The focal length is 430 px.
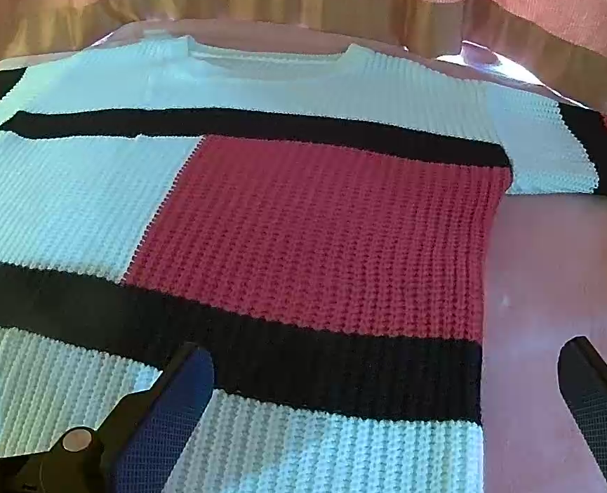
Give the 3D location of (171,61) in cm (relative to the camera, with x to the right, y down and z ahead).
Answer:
(-16.0, -20.7, 45.2)

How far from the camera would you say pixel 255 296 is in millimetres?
244

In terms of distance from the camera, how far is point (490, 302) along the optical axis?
0.25 m

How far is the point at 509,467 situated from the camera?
0.593ft

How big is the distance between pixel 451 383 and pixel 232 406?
0.11 m

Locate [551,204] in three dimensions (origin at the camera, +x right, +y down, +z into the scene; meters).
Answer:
(0.195, -0.032, 0.301)

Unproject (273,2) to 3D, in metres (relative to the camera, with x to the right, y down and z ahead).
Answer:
(-0.050, -0.306, 0.488)

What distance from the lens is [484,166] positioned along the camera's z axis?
319 millimetres

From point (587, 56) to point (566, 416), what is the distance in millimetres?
410

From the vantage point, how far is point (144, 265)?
0.26 metres

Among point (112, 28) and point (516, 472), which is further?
point (112, 28)

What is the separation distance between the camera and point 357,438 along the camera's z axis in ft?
0.62

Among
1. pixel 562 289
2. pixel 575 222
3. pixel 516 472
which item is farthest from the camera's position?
pixel 575 222

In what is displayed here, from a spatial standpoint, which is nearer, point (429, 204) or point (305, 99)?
point (429, 204)

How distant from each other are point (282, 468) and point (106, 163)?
26.8 centimetres

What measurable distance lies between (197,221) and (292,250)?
6.9 cm

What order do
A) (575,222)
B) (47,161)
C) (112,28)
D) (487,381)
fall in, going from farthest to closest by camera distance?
(112,28), (47,161), (575,222), (487,381)

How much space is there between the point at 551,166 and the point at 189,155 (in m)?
0.30

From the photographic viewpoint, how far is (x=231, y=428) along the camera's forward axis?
0.19 m

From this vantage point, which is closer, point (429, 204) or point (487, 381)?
point (487, 381)

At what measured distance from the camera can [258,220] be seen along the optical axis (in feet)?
0.94

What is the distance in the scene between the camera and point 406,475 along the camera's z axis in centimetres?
17.5

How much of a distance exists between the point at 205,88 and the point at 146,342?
11.08 inches
